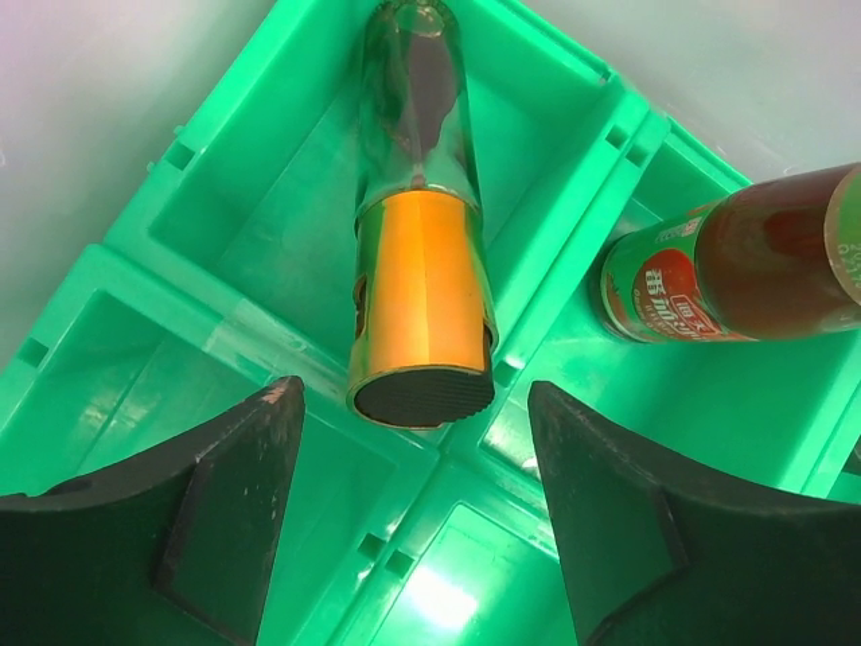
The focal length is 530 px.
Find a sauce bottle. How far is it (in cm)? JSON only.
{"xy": [760, 263], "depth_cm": 15.2}
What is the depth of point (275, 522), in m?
0.123
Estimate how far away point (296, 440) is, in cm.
14.5
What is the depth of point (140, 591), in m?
0.067
